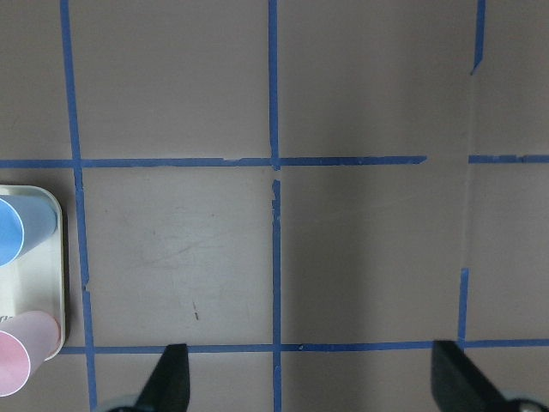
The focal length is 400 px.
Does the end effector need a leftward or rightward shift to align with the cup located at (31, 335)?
left
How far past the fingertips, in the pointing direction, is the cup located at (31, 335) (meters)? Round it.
0.27 meters
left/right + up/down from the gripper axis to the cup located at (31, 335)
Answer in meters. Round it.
left: 0.29 meters and down: 0.12 meters
